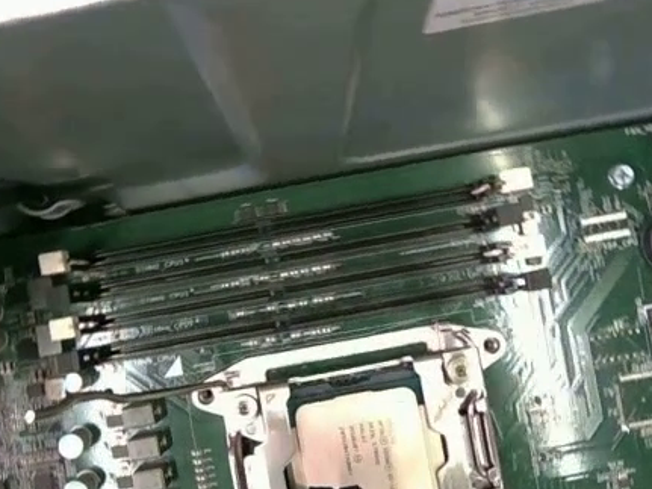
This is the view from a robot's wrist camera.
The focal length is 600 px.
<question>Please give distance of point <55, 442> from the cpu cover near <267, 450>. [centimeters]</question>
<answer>Approx. 7.2 centimetres</answer>
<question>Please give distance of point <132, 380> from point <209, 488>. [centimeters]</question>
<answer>Approx. 4.3 centimetres</answer>
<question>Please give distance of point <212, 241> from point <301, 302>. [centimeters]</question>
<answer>Approx. 3.5 centimetres</answer>
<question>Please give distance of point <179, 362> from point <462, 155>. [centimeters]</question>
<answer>Approx. 11.4 centimetres</answer>
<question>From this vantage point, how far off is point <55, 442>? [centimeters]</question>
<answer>Approx. 19.0 centimetres</answer>
